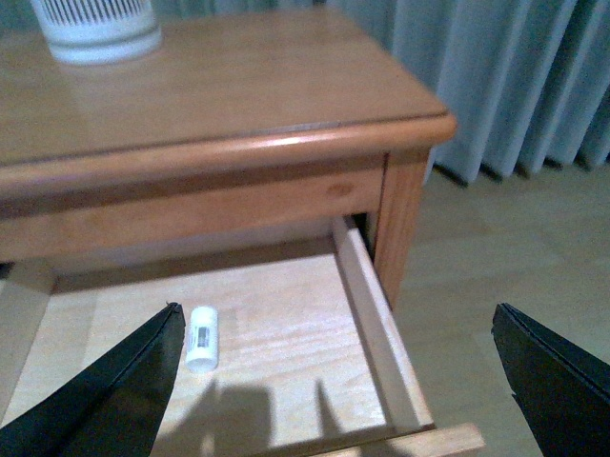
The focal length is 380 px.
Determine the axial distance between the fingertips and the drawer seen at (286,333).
I'd say 20 cm.
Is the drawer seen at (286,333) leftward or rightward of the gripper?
For the drawer seen at (286,333), it's left.
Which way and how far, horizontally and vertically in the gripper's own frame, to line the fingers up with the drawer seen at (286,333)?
Move the gripper 3 cm to the left and 21 cm down.
